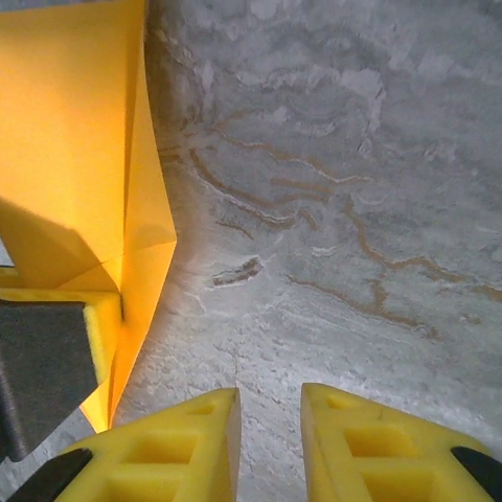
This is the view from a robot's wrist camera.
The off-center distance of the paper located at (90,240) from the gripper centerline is seventy-one millimetres to the left.
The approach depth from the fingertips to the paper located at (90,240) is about seventy-nine millimetres.
